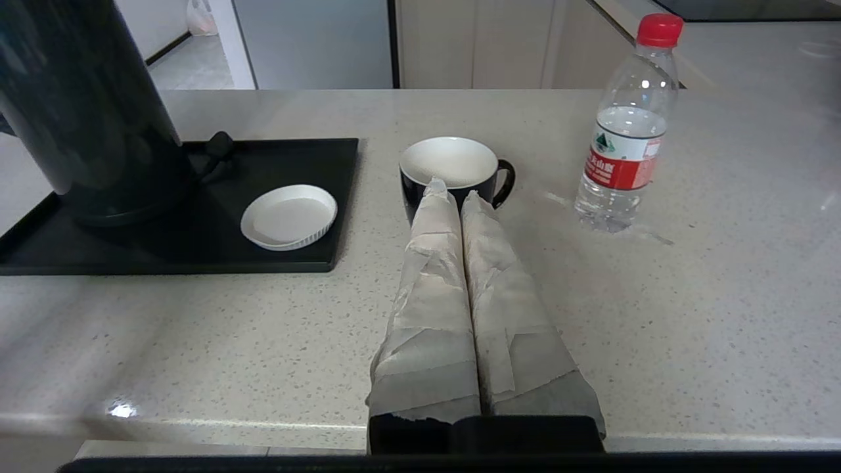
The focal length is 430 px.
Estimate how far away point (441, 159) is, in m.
0.445
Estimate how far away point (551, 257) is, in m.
0.427
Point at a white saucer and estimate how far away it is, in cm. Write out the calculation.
Location: (290, 215)
Opposite edges: (241, 230), (336, 206)
Size in the image = √((336 − 241)² + (230 − 206)²) = 98 px
Actual size ≈ 10.3 cm
Distance = focal length × actual size ÷ size in the image = 430 × 10.3 ÷ 98 = 45.2 cm
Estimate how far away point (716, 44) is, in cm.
83.4
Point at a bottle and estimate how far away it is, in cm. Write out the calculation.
Location: (640, 92)
Opposite edges: (598, 110), (665, 131)
Size in the image = √((665 − 598)² + (131 − 110)²) = 70 px
Actual size ≈ 6.1 cm
Distance = focal length × actual size ÷ size in the image = 430 × 6.1 ÷ 70 = 37.5 cm
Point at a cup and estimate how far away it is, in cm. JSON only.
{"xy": [451, 158], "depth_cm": 44.4}
